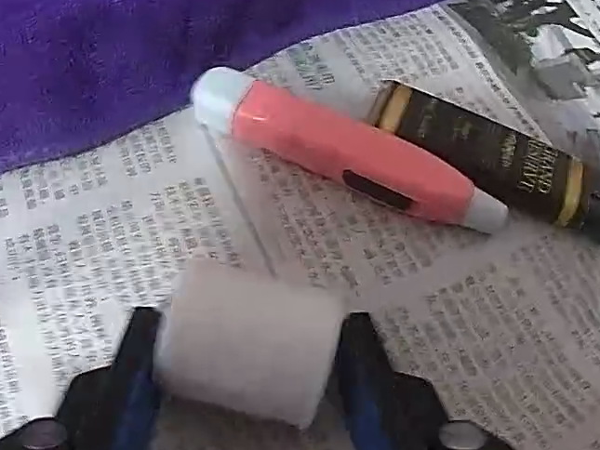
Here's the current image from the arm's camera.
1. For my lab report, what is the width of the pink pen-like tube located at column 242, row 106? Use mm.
That'd be about 17 mm.
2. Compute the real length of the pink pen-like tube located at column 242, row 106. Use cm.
9 cm end to end.
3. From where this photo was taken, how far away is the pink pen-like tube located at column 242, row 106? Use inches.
6 in.
